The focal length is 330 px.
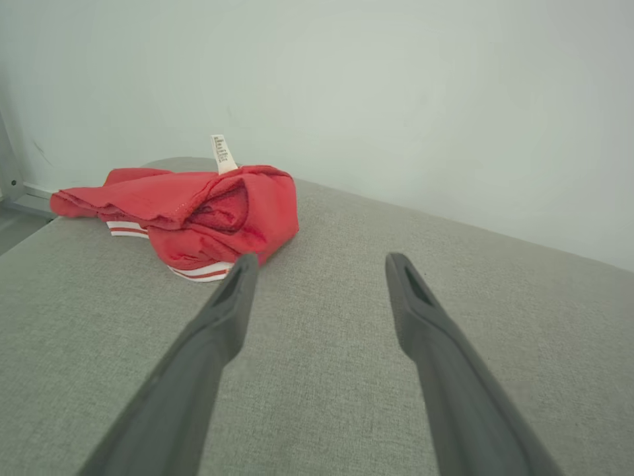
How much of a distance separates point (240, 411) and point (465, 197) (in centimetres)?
55.5

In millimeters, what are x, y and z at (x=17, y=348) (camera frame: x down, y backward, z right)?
(72, -201, -194)

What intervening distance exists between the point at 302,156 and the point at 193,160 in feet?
0.669

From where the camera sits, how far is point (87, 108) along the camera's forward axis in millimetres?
621

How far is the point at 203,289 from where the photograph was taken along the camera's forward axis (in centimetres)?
25.7

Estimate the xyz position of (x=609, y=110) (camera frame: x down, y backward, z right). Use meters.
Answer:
(-0.205, -0.489, 0.469)

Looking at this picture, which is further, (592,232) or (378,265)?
(592,232)

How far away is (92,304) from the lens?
0.764 feet

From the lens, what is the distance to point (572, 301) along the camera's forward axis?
34.4 cm

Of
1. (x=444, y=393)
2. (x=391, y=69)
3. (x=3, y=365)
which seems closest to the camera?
(x=444, y=393)

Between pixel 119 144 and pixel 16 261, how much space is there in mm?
471

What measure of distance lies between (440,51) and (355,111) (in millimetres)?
158

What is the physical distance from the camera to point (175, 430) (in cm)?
5.7

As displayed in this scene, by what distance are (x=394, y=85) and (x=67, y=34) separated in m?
0.594

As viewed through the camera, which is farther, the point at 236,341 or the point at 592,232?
the point at 592,232

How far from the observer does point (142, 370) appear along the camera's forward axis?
0.202 m

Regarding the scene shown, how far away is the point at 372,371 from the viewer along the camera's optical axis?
8.92 inches

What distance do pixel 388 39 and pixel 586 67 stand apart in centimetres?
30.5

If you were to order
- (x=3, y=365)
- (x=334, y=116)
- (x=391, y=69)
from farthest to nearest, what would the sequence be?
(x=334, y=116), (x=391, y=69), (x=3, y=365)

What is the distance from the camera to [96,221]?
31.2 cm

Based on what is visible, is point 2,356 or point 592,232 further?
point 592,232

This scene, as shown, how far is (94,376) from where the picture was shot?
0.195m

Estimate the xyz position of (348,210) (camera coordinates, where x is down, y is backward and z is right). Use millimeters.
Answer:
(-35, -408, 39)
